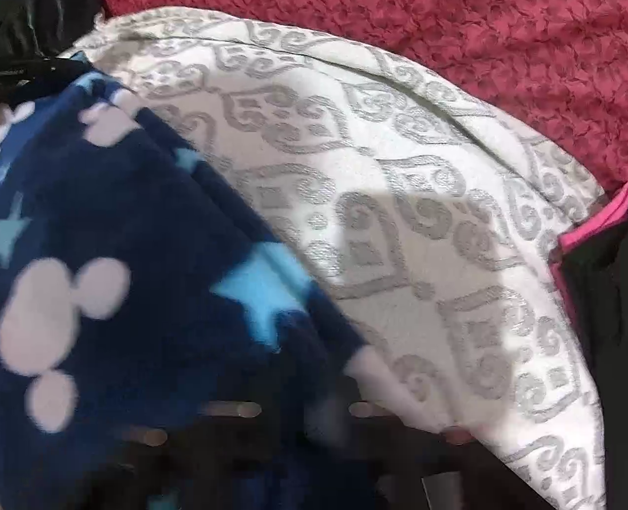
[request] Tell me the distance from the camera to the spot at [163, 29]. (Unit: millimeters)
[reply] 265 millimeters
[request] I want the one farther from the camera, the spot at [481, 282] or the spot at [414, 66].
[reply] The spot at [414, 66]
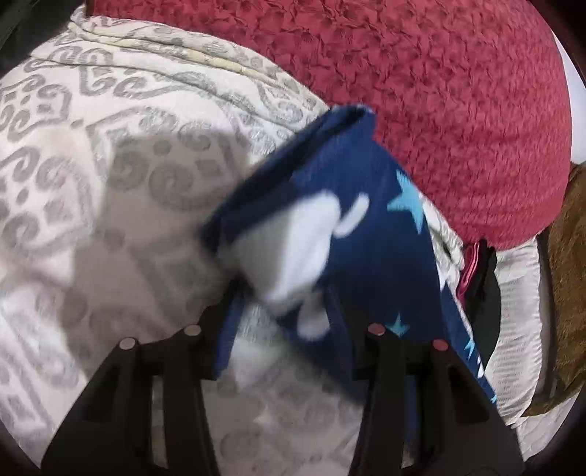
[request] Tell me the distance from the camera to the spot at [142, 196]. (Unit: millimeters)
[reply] 78 millimeters
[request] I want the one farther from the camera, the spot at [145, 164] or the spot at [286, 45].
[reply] The spot at [286, 45]
